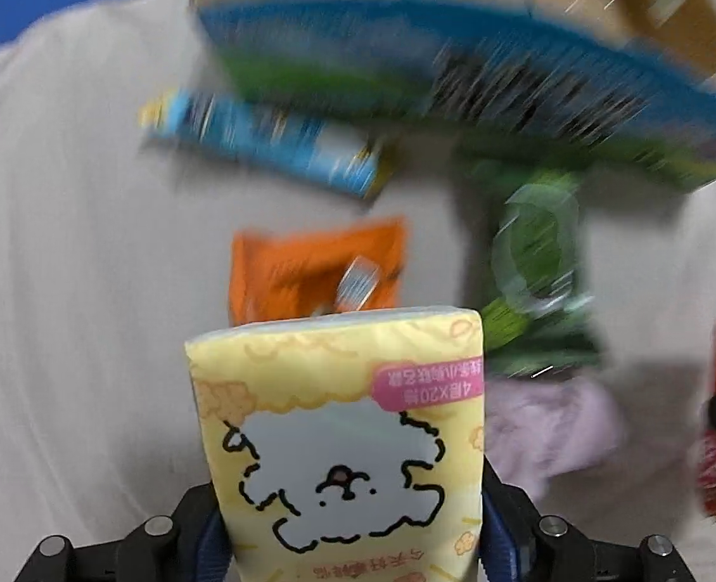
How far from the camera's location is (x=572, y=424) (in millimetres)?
151

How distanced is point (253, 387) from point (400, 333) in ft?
0.103

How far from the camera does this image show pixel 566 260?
0.164 m

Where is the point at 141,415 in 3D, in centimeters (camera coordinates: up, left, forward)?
(-5.5, 10.1, 15.4)

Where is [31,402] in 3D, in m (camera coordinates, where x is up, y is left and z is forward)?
(-0.054, 0.184, 0.154)

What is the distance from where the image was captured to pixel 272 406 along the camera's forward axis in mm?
75

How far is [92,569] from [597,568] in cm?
11.0

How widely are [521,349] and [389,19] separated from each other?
142mm

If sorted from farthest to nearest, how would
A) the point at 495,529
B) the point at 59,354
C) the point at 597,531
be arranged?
the point at 59,354 → the point at 597,531 → the point at 495,529

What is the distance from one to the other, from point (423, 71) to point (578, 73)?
0.066 meters

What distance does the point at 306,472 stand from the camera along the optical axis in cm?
7.4

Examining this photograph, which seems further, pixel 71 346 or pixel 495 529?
pixel 71 346

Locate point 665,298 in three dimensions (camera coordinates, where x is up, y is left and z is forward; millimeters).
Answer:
(3, -167, 163)

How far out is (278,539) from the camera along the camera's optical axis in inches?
2.87

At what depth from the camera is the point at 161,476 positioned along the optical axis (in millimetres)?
147

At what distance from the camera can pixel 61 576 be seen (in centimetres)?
4.4

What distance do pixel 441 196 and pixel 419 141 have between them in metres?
0.032

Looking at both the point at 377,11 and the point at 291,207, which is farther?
the point at 291,207

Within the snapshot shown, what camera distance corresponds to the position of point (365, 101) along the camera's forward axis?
170 mm

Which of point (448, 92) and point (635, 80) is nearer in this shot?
point (635, 80)

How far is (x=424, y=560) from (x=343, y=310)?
105mm

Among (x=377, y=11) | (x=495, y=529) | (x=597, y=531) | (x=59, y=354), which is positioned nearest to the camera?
(x=495, y=529)

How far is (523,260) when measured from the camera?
16.5 cm
